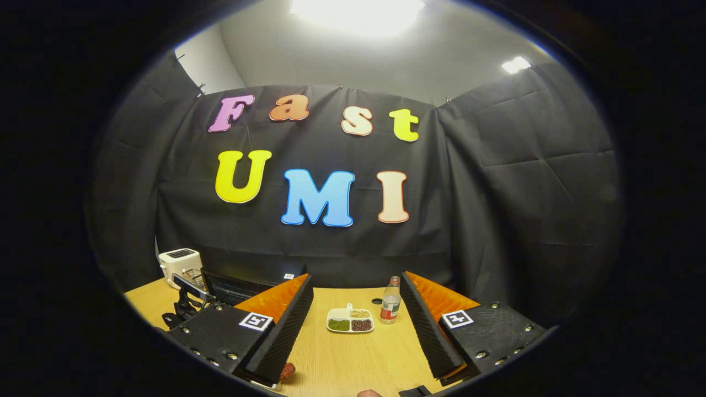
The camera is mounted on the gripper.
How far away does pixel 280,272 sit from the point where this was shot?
It's about 511 mm away.

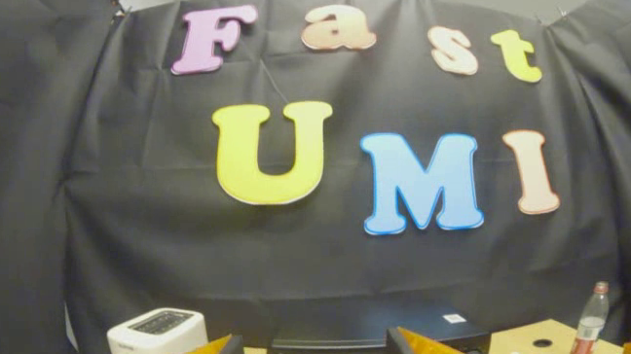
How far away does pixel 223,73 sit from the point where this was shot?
It's about 958 mm away.

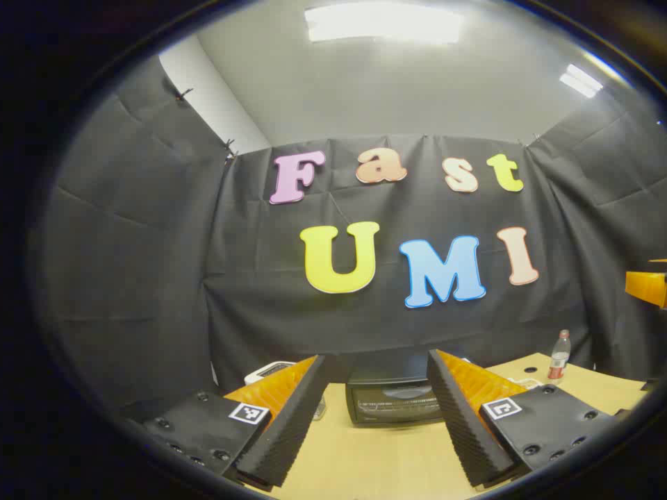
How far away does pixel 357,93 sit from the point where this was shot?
It's about 1776 mm away.

